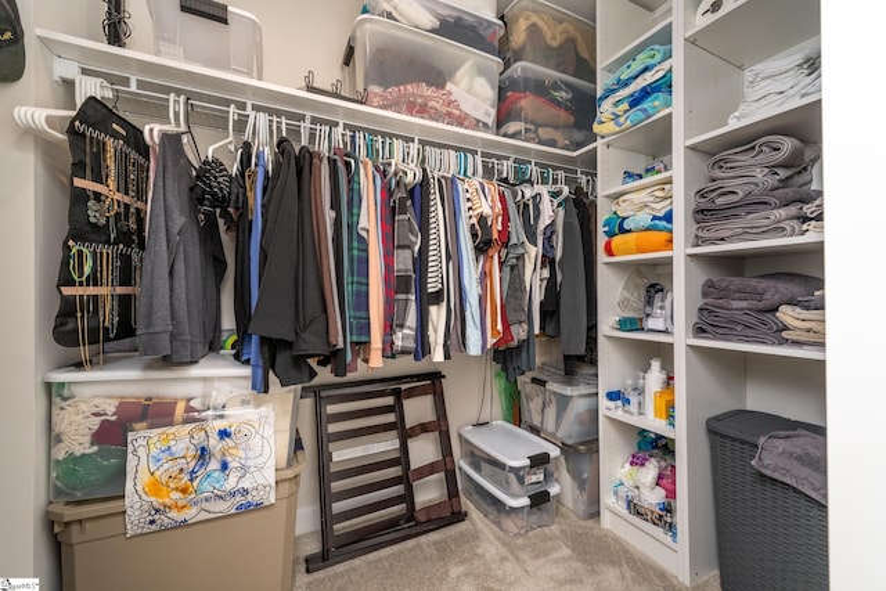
camera distance difference the lidded plastic container located at [424, 74] vs point [398, 339] - 0.25 m
depth to point [431, 238] - 1.41 m
point [344, 277] depth - 1.27 m
point [450, 321] distance from lens - 1.43 m
